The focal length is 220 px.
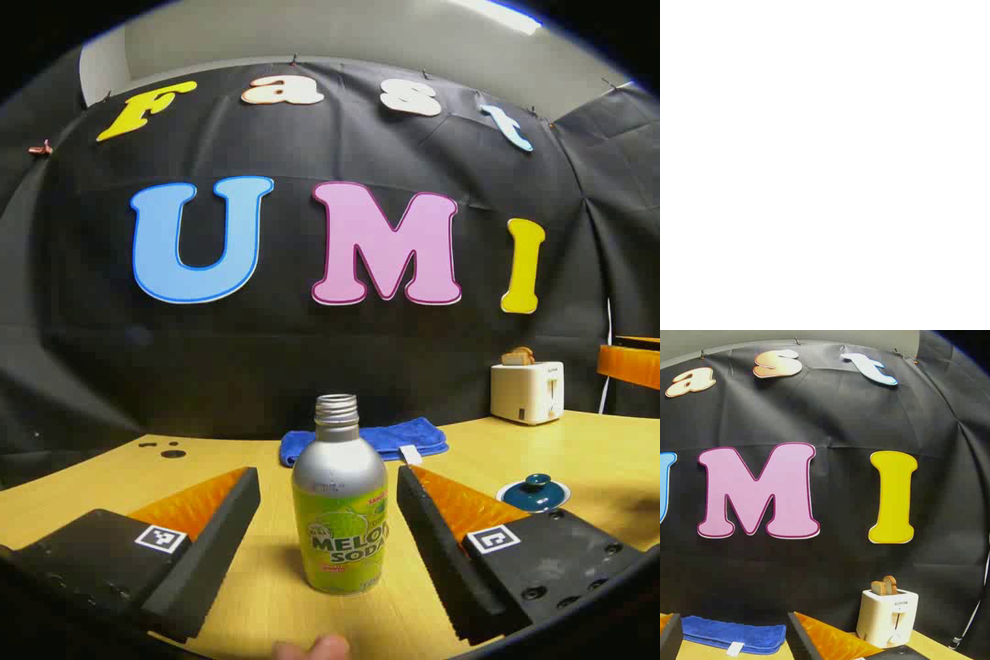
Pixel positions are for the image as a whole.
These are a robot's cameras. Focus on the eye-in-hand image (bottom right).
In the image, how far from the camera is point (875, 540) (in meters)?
0.624

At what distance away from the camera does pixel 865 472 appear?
664 mm

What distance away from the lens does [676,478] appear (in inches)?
24.23

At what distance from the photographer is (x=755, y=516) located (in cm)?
61.0

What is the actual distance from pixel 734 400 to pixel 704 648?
0.975 meters

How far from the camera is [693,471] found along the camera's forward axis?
24.72 inches

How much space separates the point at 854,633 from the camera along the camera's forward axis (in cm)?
56.0

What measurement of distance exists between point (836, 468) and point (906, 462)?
9.80 inches

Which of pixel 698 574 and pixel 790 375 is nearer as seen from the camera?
pixel 698 574

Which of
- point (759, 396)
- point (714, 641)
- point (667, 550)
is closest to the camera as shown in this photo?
point (714, 641)

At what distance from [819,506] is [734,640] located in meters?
0.500

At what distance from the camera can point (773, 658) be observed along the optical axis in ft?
1.183

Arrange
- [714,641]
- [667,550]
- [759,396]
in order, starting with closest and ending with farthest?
1. [714,641]
2. [667,550]
3. [759,396]

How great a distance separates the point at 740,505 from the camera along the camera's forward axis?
613mm

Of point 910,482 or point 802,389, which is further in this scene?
point 802,389

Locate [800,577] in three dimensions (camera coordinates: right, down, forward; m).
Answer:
(-0.059, 0.275, 0.592)

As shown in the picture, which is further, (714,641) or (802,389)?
(802,389)

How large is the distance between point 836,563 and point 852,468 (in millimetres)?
324

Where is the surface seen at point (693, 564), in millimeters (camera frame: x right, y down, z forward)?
(-417, 260, 558)

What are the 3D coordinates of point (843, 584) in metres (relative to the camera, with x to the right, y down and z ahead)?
(0.075, 0.297, 0.601)

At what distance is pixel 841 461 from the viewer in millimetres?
670

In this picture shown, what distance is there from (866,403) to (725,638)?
998 mm

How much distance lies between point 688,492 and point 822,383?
711 mm
